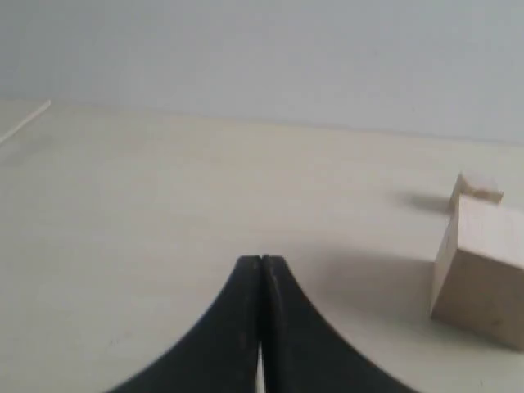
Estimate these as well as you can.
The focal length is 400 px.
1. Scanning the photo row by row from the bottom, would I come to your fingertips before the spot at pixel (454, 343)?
No.
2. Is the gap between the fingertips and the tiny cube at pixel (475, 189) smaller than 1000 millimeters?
Yes.
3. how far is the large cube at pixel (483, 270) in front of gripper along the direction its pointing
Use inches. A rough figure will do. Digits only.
7
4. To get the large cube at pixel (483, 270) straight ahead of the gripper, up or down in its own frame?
down
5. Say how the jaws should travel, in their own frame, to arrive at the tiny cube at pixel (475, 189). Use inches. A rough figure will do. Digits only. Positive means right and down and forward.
10, 4, 13
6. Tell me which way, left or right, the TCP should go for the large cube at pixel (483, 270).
right
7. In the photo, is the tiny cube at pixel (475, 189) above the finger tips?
Yes.
